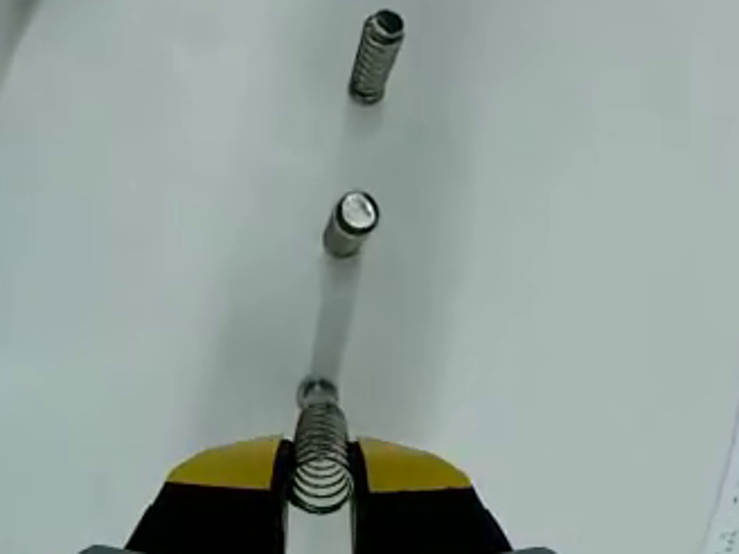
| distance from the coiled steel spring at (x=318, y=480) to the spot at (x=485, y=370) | 117 mm |
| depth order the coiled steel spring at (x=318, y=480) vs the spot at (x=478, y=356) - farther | the spot at (x=478, y=356) |
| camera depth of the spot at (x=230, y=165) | 197 mm |
